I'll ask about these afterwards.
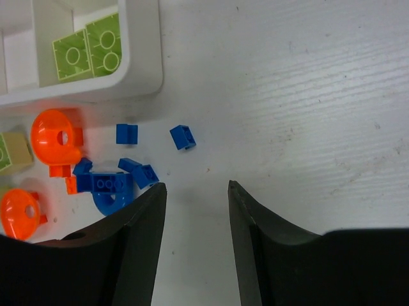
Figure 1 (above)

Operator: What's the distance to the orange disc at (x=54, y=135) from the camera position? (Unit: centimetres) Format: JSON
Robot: {"value_cm": 22.2}
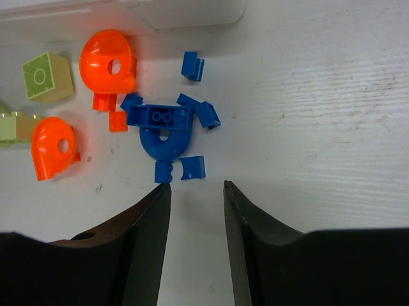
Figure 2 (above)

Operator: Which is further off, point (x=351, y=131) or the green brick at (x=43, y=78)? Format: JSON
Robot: {"value": "green brick at (x=43, y=78)"}
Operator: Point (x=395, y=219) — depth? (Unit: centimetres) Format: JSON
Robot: {"value_cm": 14.6}
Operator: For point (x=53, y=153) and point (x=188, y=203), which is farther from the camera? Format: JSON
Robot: {"value": "point (x=53, y=153)"}
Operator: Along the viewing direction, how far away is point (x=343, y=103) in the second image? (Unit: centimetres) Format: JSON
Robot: {"value_cm": 15.4}
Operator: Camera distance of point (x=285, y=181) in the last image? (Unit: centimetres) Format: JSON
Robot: {"value_cm": 16.5}
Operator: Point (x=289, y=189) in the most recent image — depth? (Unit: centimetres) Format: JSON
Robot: {"value_cm": 16.4}
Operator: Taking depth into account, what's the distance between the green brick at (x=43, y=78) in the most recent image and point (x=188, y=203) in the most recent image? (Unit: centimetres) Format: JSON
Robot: {"value_cm": 16.2}
